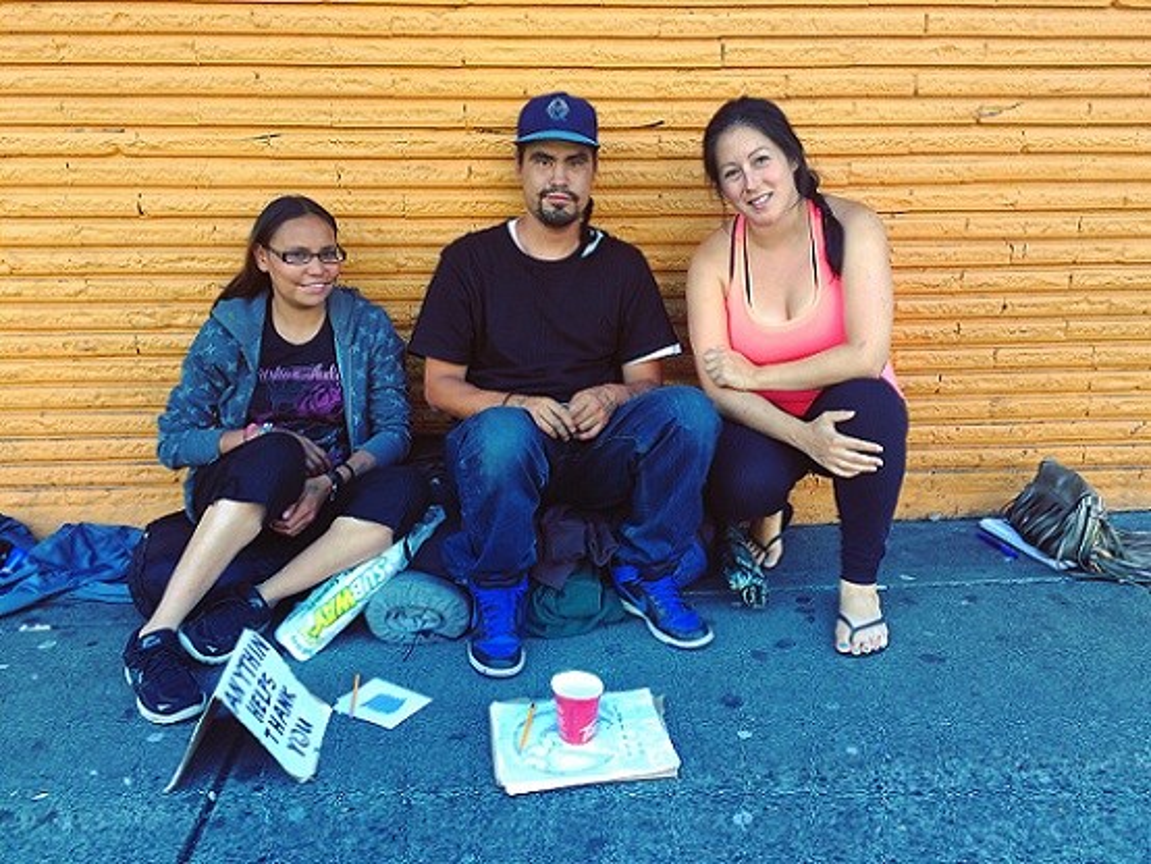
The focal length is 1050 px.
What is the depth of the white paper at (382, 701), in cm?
288.5
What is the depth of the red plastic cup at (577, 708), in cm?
253.1
